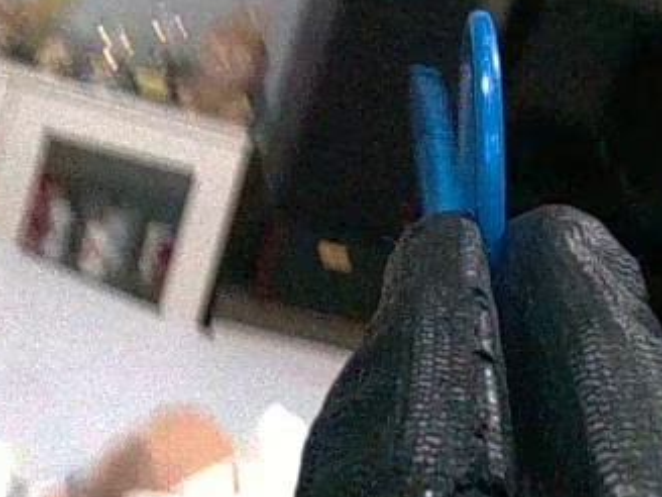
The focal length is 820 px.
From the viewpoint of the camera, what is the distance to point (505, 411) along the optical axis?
0.06 meters

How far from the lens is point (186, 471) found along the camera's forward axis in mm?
409

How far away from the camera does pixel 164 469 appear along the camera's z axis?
40.0 cm

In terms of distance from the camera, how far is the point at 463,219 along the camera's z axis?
9.0cm

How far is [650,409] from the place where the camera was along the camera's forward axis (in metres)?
0.06

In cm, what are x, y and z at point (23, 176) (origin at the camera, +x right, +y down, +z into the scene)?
(-45.1, -10.9, 126.6)

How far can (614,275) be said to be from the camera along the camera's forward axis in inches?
3.11

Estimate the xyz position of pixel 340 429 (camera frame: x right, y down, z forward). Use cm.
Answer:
(0.1, 1.4, 6.7)

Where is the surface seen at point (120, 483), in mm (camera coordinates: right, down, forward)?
(-95, 107, 403)

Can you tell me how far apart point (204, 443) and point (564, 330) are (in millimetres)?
386

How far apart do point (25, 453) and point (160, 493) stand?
165 mm

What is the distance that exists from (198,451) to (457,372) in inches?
15.07

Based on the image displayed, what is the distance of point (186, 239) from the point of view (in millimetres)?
1285

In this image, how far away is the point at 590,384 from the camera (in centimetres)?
6.4

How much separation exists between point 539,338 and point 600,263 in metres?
0.01

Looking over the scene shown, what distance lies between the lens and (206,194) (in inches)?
50.16
